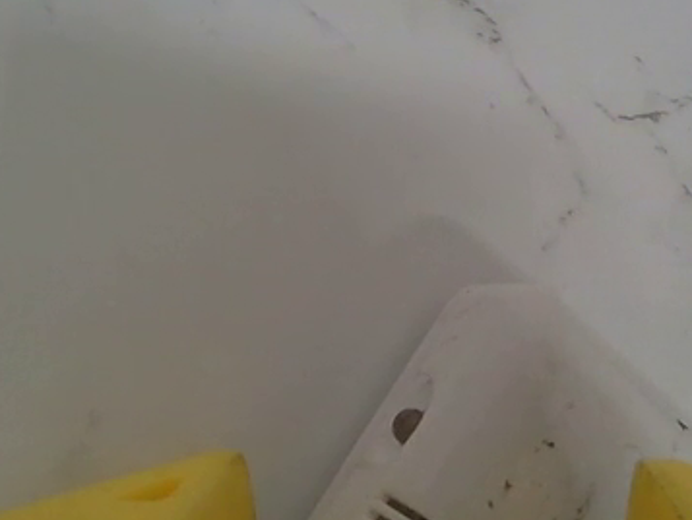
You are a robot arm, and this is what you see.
Q: need distance the spot at 254,369 to the remote control @ 487,447
I need it in cm. A rough figure will do. Reply in plain English.
A: The segment joining the spot at 254,369 and the remote control @ 487,447 has a length of 3 centimetres.
Q: What depth does the camera see the remote control @ 487,447 at, in cm? A rough figure will do. Reply in plain English.
A: In camera coordinates, the remote control @ 487,447 has a depth of 9 centimetres.
Q: So how far away from us is the spot at 378,489 in this picture, in cm? A rough figure will do. Reply in plain English.
A: The depth at the spot at 378,489 is 9 centimetres.
Q: how far away is the spot at 31,227 from the camera in this shot
I need it in cm. A rough figure will do. Reply in plain English.
A: The spot at 31,227 is at a depth of 9 centimetres.
Q: Taking depth into account, what's the distance between the spot at 121,51 and the spot at 371,340, in cm? A rough figure will do. Reply in plain English.
A: Straight-line distance, the spot at 121,51 to the spot at 371,340: 5 centimetres.
Q: please estimate depth for the spot at 121,51
I need it in cm. A rough figure will do. Reply in plain English.
A: Seen from the camera, the spot at 121,51 lies at a depth of 10 centimetres.
Q: How far do you reckon the spot at 31,227 is from the spot at 378,489, in cm? A rough figure will do. Reply in plain English.
A: Measured point to point, the spot at 31,227 and the spot at 378,489 are 5 centimetres apart.
